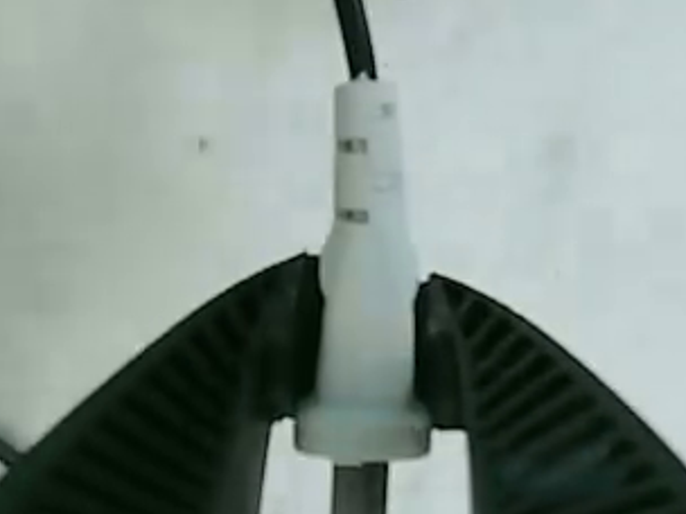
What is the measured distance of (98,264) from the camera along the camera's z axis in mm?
180

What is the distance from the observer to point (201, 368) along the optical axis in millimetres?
112

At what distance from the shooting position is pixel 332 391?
0.419ft

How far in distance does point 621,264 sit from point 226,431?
9.4 centimetres

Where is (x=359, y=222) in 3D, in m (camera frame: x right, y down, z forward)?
(0.002, -0.004, 0.130)

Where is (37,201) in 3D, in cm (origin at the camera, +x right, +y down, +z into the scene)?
(-5.1, -0.9, 17.5)

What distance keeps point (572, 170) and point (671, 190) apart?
0.02 meters

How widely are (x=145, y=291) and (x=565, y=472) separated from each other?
0.332 ft

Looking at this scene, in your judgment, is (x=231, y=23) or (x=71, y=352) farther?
(x=71, y=352)

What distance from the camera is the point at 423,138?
0.17m

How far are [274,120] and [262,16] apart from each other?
0.02 m

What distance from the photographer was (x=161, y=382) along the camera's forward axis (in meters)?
0.11

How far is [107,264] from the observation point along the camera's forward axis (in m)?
0.18

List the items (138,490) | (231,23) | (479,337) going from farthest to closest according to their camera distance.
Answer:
(231,23), (479,337), (138,490)

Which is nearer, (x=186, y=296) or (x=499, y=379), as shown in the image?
(x=499, y=379)

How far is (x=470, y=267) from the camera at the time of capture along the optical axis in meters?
0.18

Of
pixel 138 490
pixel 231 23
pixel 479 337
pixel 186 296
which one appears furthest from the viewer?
pixel 186 296

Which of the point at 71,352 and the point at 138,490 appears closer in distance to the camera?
the point at 138,490

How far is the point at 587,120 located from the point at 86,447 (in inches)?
3.92

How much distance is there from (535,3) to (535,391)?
72 mm

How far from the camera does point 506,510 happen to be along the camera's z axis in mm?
95

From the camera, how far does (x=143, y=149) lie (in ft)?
0.55

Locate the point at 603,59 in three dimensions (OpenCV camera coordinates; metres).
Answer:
(0.042, -0.031, 0.160)
